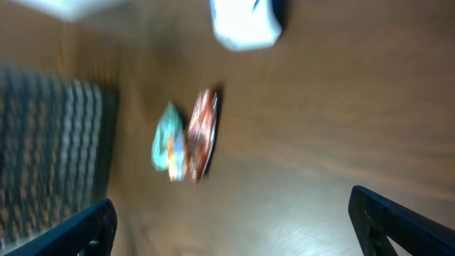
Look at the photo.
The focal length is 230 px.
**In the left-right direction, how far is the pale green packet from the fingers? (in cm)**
Left: 10.5 centimetres.

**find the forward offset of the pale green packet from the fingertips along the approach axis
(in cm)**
31.3 centimetres.

